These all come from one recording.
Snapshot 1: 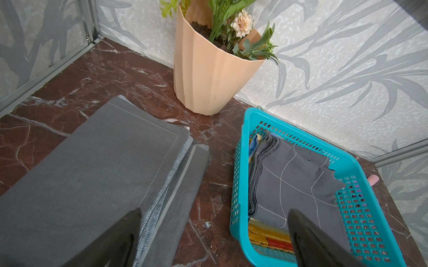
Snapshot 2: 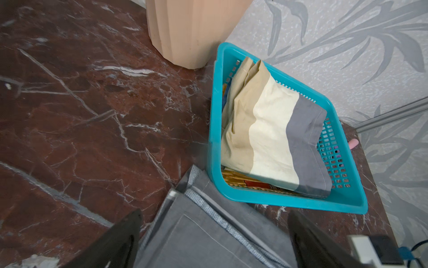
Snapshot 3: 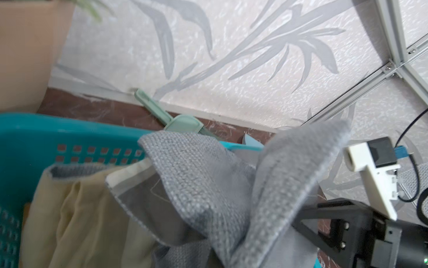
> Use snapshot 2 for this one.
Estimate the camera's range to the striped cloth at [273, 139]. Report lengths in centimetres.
31.1cm
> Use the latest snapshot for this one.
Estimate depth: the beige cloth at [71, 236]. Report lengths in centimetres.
12.3cm
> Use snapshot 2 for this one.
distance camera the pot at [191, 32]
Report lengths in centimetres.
25.9cm
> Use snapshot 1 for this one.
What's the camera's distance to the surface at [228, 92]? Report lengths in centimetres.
32.9cm
